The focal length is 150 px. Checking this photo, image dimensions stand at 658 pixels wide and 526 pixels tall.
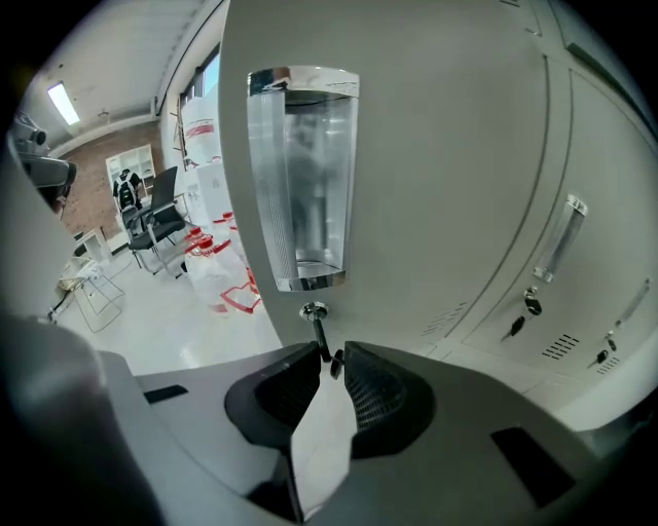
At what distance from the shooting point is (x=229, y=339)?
1.843 feet

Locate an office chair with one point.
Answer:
[165,222]

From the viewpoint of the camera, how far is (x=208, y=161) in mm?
819

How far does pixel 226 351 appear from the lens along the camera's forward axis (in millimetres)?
520

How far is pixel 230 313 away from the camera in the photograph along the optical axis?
25.58 inches

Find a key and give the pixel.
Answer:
(319, 326)

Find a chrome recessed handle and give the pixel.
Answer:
[300,180]

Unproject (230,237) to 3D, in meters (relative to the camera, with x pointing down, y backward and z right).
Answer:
(-0.162, -0.793, -0.573)

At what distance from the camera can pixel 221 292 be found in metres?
0.59

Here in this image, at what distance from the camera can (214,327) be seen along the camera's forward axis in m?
0.62

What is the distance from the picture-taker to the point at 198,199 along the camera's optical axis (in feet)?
2.82

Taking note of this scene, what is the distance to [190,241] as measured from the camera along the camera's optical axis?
70.3cm
